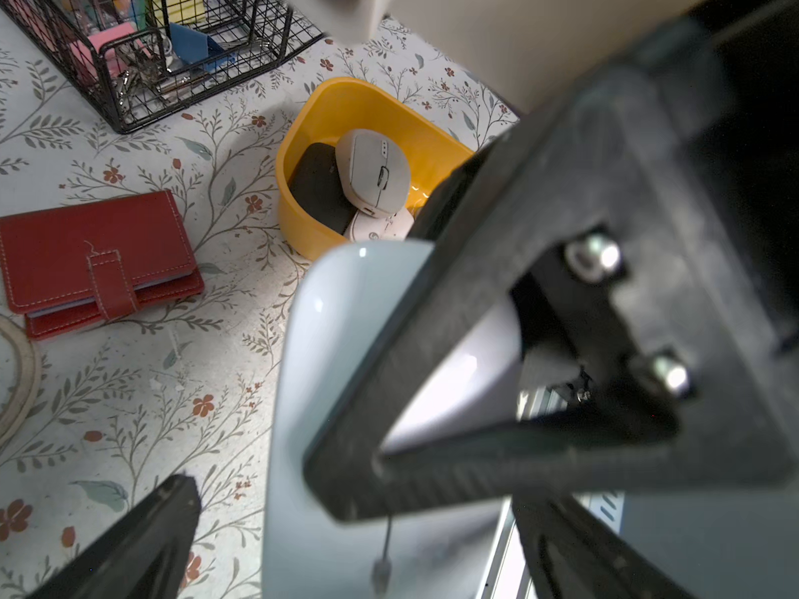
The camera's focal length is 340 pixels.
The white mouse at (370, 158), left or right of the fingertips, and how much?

right 1.6cm

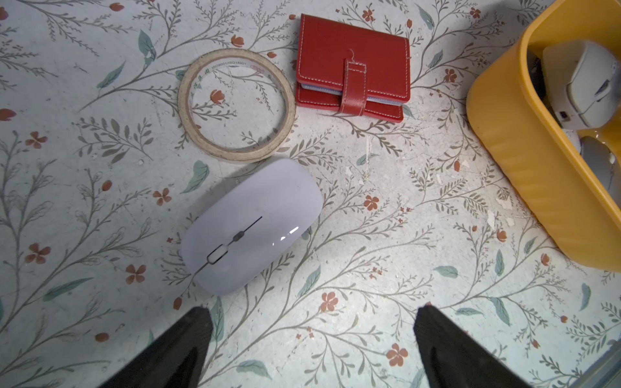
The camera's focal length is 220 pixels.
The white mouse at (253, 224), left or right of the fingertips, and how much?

left 4.0cm

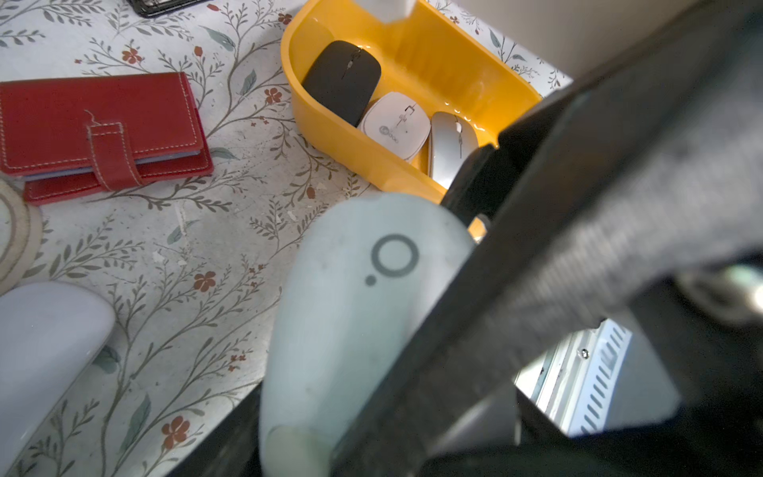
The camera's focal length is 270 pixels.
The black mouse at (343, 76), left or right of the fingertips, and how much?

left 3.4cm

